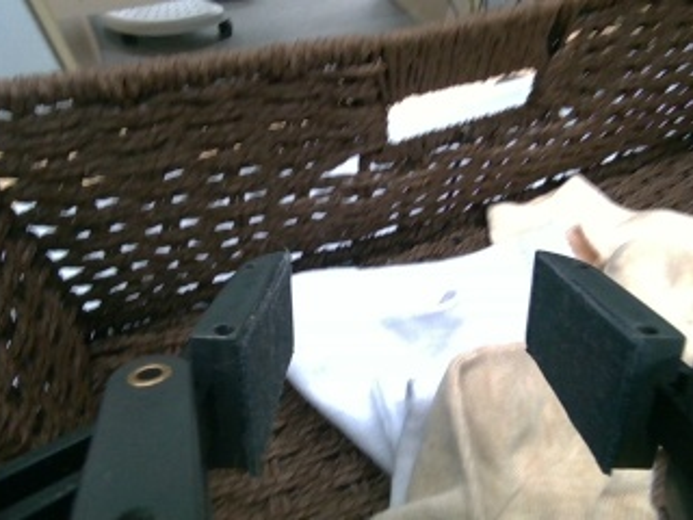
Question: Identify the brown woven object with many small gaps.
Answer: It is a basket.

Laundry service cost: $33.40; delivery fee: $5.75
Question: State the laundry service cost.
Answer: $33.40

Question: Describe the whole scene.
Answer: Two dark gripper fingers reach into a brown woven basket that holds white and beige fabric. The basket has a slot near its rim and many small gaps in its weave. Behind it, part of a room is visible, with a pale object on a dark wheel near the top left.

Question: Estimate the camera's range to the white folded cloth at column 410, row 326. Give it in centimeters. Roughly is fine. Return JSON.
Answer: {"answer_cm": 18}

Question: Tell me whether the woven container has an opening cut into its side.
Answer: Yes, it does.

